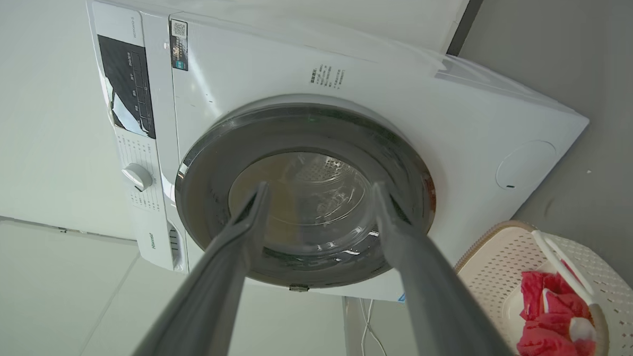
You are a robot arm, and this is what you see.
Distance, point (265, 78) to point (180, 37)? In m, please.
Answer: The distance is about 0.126 m.
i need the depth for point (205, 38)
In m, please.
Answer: Estimated at 0.359 m.
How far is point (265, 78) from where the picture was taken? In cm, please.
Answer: Depth: 39.0 cm.
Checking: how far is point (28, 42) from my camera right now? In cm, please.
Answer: The camera is 84.8 cm from point (28, 42).
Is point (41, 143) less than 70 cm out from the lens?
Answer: no
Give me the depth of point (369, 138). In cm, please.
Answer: About 39.2 cm.
